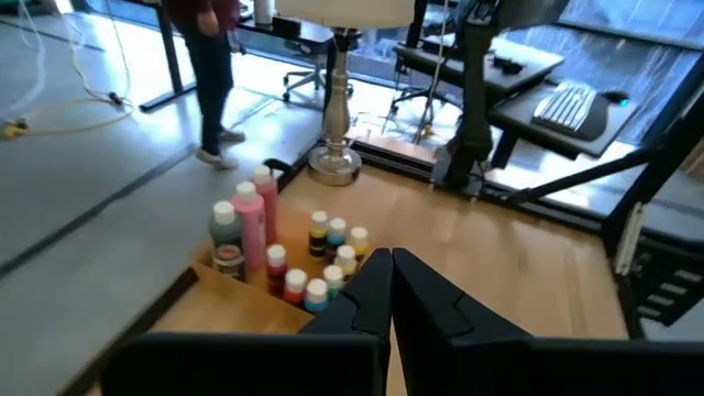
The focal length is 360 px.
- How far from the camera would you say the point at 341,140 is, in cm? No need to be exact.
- That's 83 centimeters.
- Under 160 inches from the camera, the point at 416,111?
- Yes
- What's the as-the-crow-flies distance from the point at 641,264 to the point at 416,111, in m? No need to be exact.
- Around 2.65 meters.
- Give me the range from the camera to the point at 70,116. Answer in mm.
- I'd estimate 2476 millimeters.
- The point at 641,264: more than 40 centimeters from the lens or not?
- Yes
